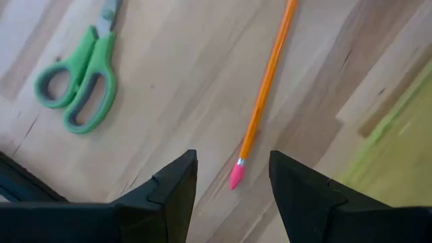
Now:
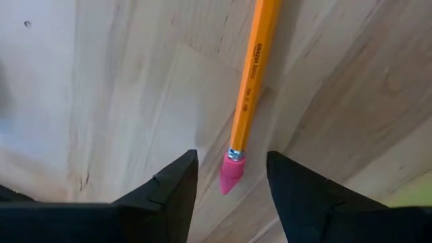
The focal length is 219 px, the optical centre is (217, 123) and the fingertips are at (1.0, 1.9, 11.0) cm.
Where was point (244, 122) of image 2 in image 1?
[248, 142]
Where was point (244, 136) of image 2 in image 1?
[248, 150]
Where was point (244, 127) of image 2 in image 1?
[248, 145]
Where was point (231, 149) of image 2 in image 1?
[240, 158]
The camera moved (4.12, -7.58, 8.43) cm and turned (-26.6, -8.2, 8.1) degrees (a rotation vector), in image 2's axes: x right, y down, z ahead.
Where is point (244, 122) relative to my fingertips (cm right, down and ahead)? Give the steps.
Same point in image 1: (248, 142)
Lens distortion: small
Without the rotation = (248, 142) rotated by (26.6, 8.2, -8.1) degrees = (280, 27)
Parallax in y = 27 - 122 = -95 px
Pixels from centre = 27 - 123 = -96 px
Depth = (focal length · move down - pixels from centre · move ahead) / parallax = (219 · (-7.58) - (-96) · 8.43) / (-95) = (-1660.02 - (-809.28)) / (-95) = -850.74 / (-95) = 9.0 cm
Right of the camera = (x - centre x) · depth / focal length = (244 - 217) · 9.0 / 219 = 1.1 cm
Down from the camera = (y - centre y) · depth / focal length = (122 - 123) · 9.0 / 219 = 0.0 cm
From the fingertips = (right, down, depth) - fingertips = (1.1, 0.0, 9.0) - (1.0, 1.9, 11.0) = (0.1, -1.9, -2.0) cm
Would the fingertips close on that exact spot? no
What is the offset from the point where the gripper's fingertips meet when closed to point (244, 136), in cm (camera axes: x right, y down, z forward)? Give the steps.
Same point in image 1: (248, 150)
Lens distortion: small
Without the rotation = (248, 150) rotated by (26.6, 8.2, -8.1) degrees = (280, 37)
Parallax in y = 37 - 136 = -99 px
Pixels from centre = 37 - 123 = -86 px
Depth = (focal length · move down - pixels from centre · move ahead) / parallax = (219 · (-7.58) - (-86) · 8.43) / (-99) = (-1660.02 - (-724.98)) / (-99) = -935.04 / (-99) = 9.4 cm
Right of the camera = (x - centre x) · depth / focal length = (244 - 217) · 9.4 / 219 = 1.2 cm
Down from the camera = (y - centre y) · depth / focal length = (136 - 123) · 9.4 / 219 = 0.6 cm
From the fingertips = (right, down, depth) - fingertips = (1.2, 0.6, 9.4) - (1.0, 1.9, 11.0) = (0.2, -1.3, -1.6) cm
Would the fingertips close on that exact spot? maybe
